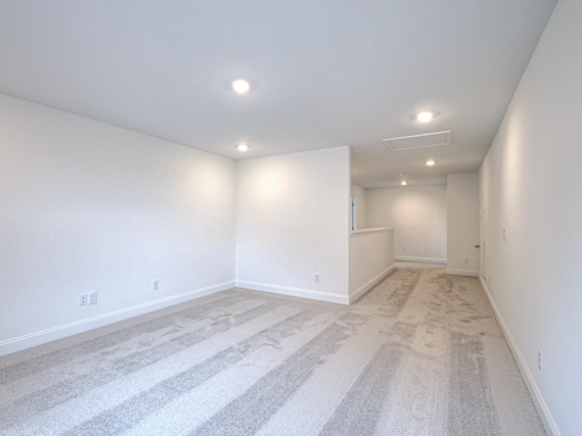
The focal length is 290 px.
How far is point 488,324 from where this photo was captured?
3.47m

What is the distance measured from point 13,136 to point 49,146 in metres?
0.28

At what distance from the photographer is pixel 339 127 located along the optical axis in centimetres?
352

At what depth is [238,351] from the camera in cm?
263

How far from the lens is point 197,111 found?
3.01 metres

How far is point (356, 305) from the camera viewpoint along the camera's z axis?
4.23 metres

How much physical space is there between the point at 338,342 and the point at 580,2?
280 cm

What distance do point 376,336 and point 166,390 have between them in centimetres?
205

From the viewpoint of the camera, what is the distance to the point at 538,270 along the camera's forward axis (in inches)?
77.1

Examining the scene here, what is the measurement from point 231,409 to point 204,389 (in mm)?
323

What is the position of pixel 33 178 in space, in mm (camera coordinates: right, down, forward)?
(-2507, -388, 2744)

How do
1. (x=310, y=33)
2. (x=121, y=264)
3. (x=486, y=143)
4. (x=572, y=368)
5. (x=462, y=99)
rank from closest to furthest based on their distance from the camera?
(x=572, y=368) → (x=310, y=33) → (x=462, y=99) → (x=121, y=264) → (x=486, y=143)

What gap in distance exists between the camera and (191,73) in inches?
88.2

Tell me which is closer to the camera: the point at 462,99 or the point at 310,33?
the point at 310,33

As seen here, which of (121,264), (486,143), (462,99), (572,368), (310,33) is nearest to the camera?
(572,368)

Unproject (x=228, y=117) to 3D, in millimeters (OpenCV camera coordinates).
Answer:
(-690, -1102, 3193)

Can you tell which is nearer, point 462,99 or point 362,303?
point 462,99

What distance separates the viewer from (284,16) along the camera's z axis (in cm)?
165

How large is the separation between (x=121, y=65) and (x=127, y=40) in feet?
1.23

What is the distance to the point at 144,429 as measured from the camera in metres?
1.63

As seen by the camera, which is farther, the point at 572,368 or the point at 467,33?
the point at 467,33

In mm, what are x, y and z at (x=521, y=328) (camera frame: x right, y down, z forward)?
(1855, 893, 2447)

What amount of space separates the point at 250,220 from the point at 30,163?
310 cm
